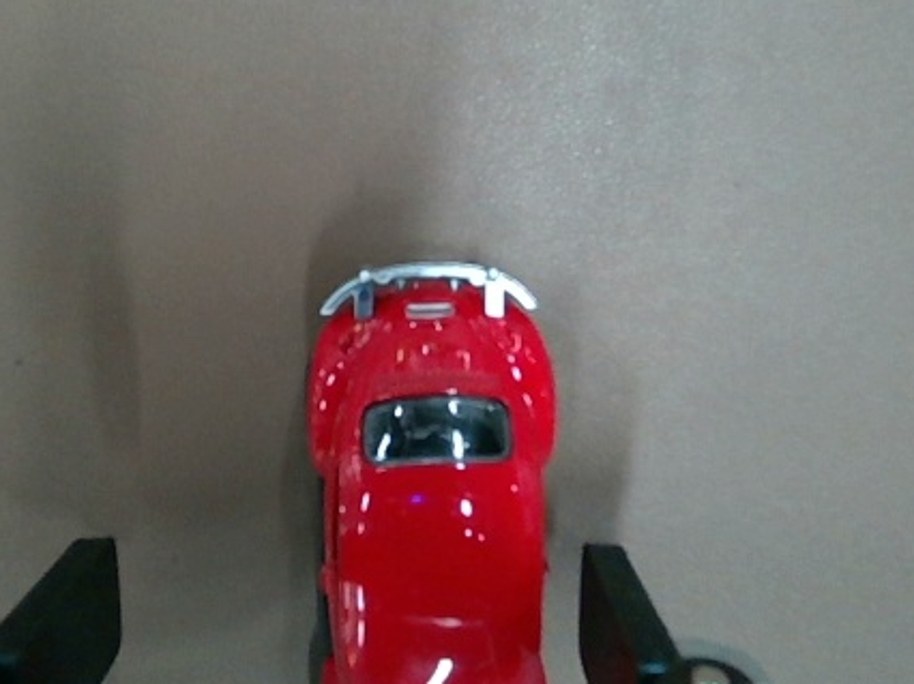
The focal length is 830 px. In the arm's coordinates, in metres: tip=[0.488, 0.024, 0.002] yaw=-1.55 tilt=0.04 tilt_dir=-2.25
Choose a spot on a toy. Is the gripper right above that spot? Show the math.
Toy: pixel (430, 545)
Spot straight below the gripper: (358, 569)
Error right in the image ≈ 0.012 m
Error up in the image ≈ 0.019 m
Image right, in the arm's axes = (cos(yaw), sin(yaw)) = (cos(-1.55), sin(-1.55)) = (0.021, -1.000)
Image up, in the arm's axes = (-sin(yaw), cos(yaw)) = (1.000, 0.021)
Move = error right * image right + error up * image up = 0.012 * (0.021, -1.000) + 0.019 * (1.000, 0.021) = (0.019, -0.012) m
New position = tip + move = (0.488, 0.024) + (0.019, -0.012) = (0.507, 0.012) m
Length of the move = sqrt(0.019^2 + (-0.012)^2) = 0.022 m
Lined up (within 0.02 m)? 0.022 >= 0.02, so no
